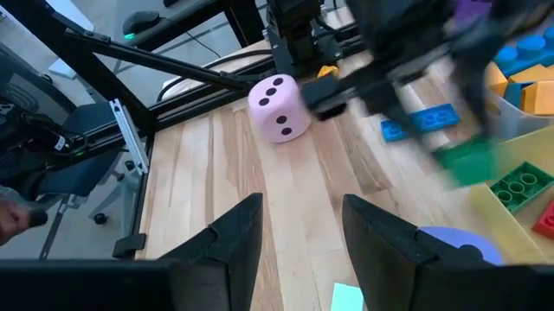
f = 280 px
Quick one: the pink die relative to the gripper fingertips, in cm, axes x right, y down, z forward? -> -1.4, -9.6, 30.3
